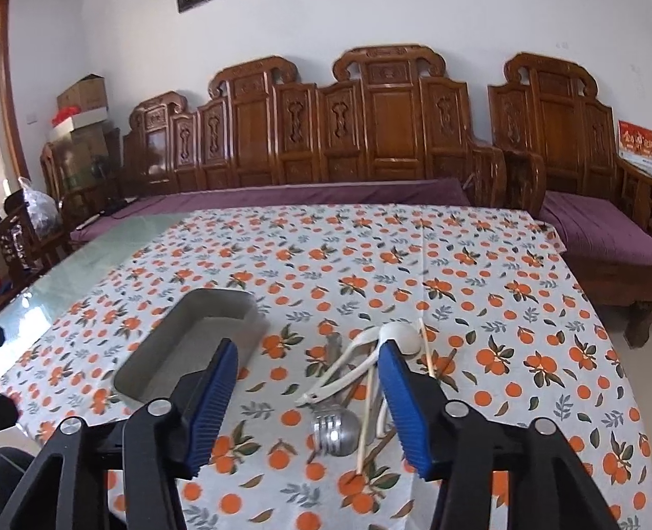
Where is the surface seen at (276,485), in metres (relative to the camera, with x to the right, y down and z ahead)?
(-0.043, 0.202, 0.235)

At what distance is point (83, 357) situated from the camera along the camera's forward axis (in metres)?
0.391

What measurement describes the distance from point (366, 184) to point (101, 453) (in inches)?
54.80

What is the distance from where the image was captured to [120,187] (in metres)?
1.811

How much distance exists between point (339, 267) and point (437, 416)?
0.484 metres

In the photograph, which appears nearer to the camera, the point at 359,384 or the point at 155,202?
the point at 359,384

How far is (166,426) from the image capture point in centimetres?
6.8

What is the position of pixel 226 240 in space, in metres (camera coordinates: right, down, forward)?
(-0.236, -0.059, 0.722)

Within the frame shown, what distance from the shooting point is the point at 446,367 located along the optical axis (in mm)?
338

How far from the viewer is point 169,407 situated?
0.073 metres

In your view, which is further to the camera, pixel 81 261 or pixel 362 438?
pixel 81 261

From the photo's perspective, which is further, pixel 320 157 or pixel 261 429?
pixel 320 157

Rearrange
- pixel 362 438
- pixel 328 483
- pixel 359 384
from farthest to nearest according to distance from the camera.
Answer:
pixel 359 384, pixel 362 438, pixel 328 483

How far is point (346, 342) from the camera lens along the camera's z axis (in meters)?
0.397

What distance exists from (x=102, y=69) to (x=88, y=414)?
2.508 metres

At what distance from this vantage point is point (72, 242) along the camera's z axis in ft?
4.574

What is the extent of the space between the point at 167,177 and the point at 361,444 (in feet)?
6.294

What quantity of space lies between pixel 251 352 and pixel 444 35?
1516mm

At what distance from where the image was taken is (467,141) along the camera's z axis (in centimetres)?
116.4

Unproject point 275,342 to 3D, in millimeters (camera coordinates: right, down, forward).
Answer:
(-67, 104, 409)

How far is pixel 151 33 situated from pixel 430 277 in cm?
216.5

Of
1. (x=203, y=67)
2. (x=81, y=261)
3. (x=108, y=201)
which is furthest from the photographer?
(x=108, y=201)

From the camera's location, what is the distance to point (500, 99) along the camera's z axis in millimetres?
1120
